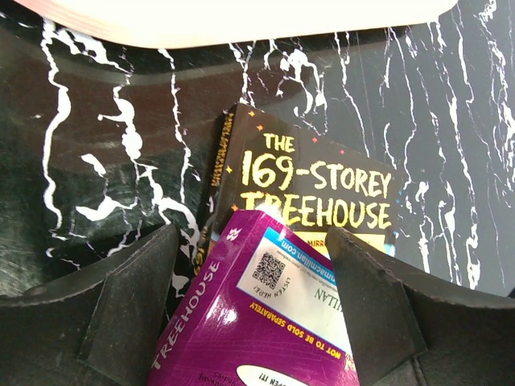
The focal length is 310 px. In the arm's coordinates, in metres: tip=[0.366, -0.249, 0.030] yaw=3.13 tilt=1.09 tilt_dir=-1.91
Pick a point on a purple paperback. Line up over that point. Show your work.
Purple paperback: at (265, 322)
Where the gripper would land: (254, 236)
Error right in the picture ~ -0.005 m, after correcting for the viewing angle (in raw pixels, the point is right of the landing spot)
Error up in the picture ~ -0.034 m
Picture right, in the arm's axes = (cos(yaw), sin(yaw)) = (cos(3.13), sin(3.13)) = (-1.000, 0.012)
Picture up, in the arm's axes = (-sin(yaw), cos(yaw)) = (-0.012, -1.000)
Move = error right * picture right + error up * picture up = -0.005 * (-1.000, 0.012) + (-0.034) * (-0.012, -1.000) = (0.005, 0.034) m
Target = tip + move = (0.366, -0.249) + (0.005, 0.034) = (0.371, -0.215) m
Distance to move = sqrt(0.005**2 + 0.034**2) = 0.034 m
Lined up to begin with (within 0.02 m)? 0.034 >= 0.02, so no
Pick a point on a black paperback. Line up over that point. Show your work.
Black paperback: at (322, 193)
Where the gripper would land: (254, 236)
Error right in the picture ~ 0.047 m
Error up in the picture ~ 0.026 m
Picture right, in the arm's axes = (cos(yaw), sin(yaw)) = (cos(3.13), sin(3.13)) = (-1.000, 0.012)
Picture up, in the arm's axes = (-sin(yaw), cos(yaw)) = (-0.012, -1.000)
Move = error right * picture right + error up * picture up = 0.047 * (-1.000, 0.012) + 0.026 * (-0.012, -1.000) = (-0.047, -0.025) m
Target = tip + move = (0.366, -0.249) + (-0.047, -0.025) = (0.319, -0.274) m
Distance to move = sqrt((-0.047)**2 + (-0.025)**2) = 0.053 m
Lined up to begin with (within 0.02 m)? 0.053 >= 0.02, so no
